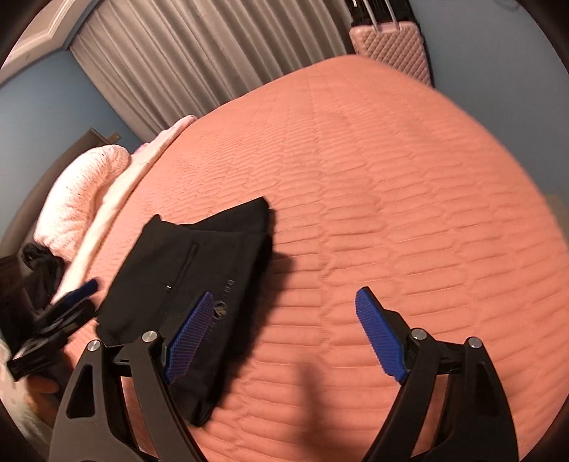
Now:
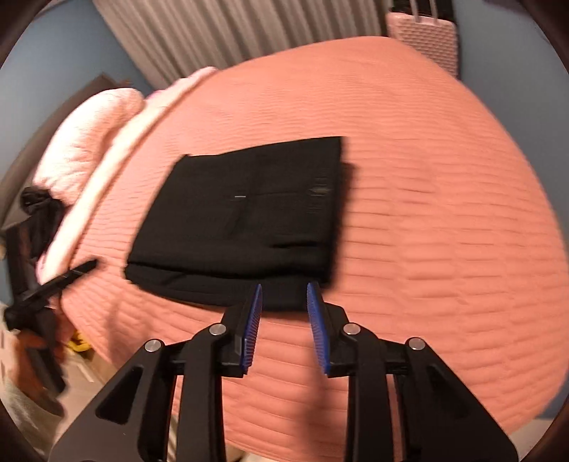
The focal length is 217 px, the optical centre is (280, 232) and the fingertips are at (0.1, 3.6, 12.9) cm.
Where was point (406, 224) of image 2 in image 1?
[337, 278]
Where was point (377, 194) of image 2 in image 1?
[308, 246]
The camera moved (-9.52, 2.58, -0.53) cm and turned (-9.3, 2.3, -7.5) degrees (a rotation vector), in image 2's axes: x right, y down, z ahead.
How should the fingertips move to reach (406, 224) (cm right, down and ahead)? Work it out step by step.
Match in image 1: (337, 278)
Lens distortion: too large to triangulate
Depth ≈ 20.4 cm
Right of the camera ≈ 13.5 cm
Down from the camera ≈ -0.9 cm
Offset = (right, down, depth) − fingertips = (13.5, -0.9, 20.4) − (0.1, 3.6, 12.9) = (13.4, -4.5, 7.5) cm
Would closing now pinch that exact spot? no
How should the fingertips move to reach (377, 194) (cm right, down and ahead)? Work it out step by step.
Match in image 1: (308, 246)
Lens distortion: too large to triangulate
Depth ≈ 23.5 cm
Right of the camera ≈ 11.5 cm
Down from the camera ≈ -4.5 cm
Offset = (right, down, depth) − fingertips = (11.5, -4.5, 23.5) − (0.1, 3.6, 12.9) = (11.4, -8.1, 10.6) cm
Would closing now pinch that exact spot? no
